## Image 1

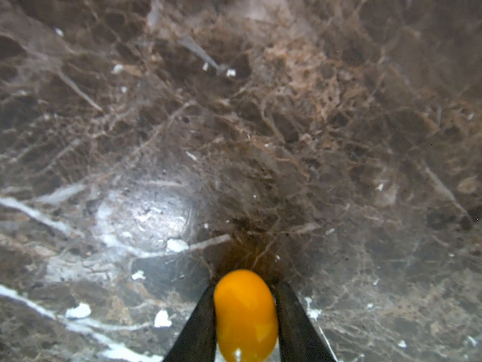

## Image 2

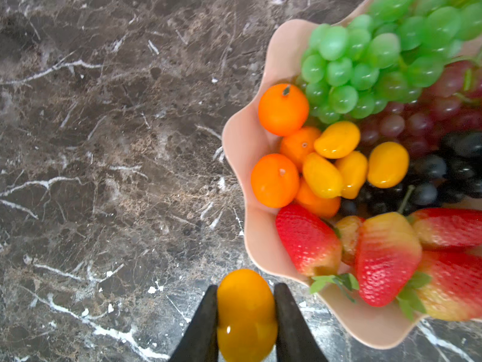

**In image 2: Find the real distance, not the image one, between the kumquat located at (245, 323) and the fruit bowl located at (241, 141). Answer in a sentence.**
That's roughly 134 millimetres.

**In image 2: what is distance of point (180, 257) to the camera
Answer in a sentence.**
Its depth is about 247 millimetres.

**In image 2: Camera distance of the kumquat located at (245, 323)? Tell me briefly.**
74 millimetres, roughly.

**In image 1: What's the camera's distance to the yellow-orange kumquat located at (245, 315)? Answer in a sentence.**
It's about 75 millimetres away.

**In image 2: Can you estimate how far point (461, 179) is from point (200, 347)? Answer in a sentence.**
My estimate is 195 millimetres.

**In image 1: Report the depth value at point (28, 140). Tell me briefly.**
Depth: 79 millimetres.

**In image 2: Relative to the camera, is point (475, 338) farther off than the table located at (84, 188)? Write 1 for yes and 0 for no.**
0

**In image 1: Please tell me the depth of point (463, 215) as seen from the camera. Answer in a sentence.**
It's 88 millimetres away.

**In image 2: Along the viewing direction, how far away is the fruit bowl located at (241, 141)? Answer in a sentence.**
It's about 181 millimetres away.

